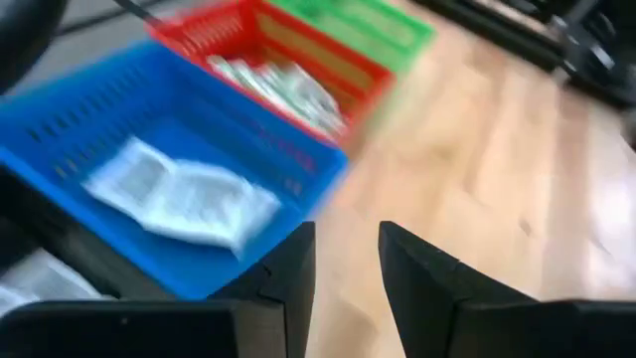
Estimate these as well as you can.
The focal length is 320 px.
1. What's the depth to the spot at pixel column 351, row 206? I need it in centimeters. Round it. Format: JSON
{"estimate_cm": 24}
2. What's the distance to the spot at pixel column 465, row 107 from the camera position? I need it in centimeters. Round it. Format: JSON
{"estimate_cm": 36}
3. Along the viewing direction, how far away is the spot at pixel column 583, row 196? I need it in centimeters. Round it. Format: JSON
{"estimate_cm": 31}
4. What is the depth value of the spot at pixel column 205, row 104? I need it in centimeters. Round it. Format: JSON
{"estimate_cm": 22}
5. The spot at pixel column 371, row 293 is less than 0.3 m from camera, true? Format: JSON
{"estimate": true}
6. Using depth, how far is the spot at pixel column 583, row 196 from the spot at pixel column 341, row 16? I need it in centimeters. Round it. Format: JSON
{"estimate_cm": 31}
